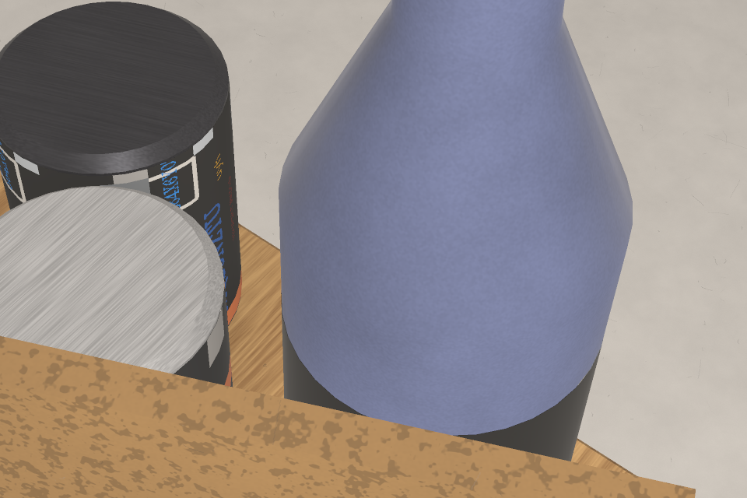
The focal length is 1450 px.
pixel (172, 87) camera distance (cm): 43.5
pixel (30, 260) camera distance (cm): 39.2
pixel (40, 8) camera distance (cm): 151.7
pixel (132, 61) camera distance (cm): 44.2
